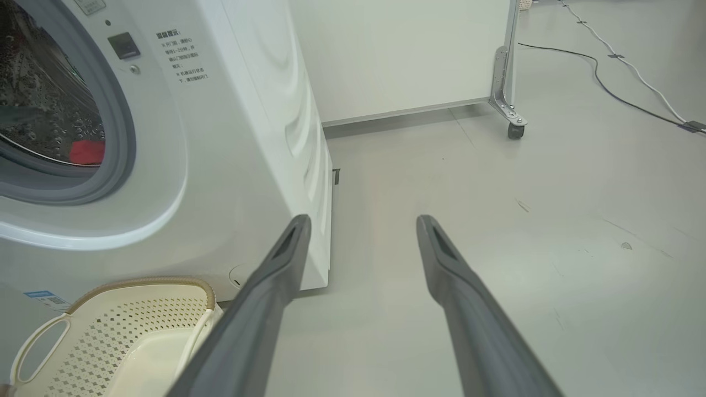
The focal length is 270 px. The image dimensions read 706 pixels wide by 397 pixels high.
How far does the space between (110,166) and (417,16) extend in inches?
29.68

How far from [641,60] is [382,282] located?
1.439 meters

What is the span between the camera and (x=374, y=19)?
700 mm

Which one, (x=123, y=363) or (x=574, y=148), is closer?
(x=123, y=363)

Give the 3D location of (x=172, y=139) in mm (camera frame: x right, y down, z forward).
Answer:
(-205, -92, 309)

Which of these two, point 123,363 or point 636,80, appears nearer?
point 123,363

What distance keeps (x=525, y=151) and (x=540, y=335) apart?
1.761 feet

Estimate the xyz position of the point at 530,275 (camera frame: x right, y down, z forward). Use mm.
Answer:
(327, 104, 498)

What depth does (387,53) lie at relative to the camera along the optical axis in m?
0.760

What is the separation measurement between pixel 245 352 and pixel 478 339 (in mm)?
54

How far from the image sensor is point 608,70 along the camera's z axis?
3.334 feet

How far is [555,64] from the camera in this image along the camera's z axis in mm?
1134

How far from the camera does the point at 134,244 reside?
15.69 inches

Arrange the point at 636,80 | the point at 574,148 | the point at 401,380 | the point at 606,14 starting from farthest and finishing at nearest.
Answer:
the point at 606,14, the point at 636,80, the point at 574,148, the point at 401,380

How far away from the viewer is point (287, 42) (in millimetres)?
510

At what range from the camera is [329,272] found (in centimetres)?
57.4

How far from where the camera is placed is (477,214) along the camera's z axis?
0.626 meters
